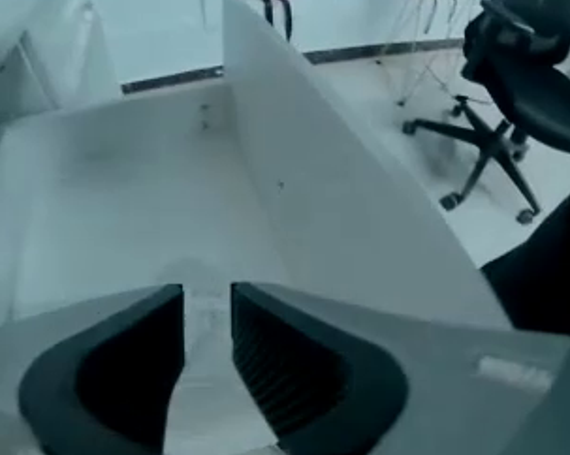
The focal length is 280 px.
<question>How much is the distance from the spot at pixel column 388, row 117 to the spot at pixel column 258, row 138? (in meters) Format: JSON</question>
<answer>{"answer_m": 1.210}</answer>
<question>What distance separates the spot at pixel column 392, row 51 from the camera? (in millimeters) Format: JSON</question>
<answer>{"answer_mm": 1600}</answer>
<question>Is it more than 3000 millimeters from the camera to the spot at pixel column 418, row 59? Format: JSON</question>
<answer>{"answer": false}</answer>
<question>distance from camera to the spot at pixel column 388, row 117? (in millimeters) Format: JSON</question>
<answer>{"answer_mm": 1305}</answer>
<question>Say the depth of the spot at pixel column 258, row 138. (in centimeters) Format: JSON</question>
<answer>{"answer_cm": 29.4}</answer>
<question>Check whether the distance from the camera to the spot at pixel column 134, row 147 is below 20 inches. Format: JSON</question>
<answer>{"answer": true}</answer>
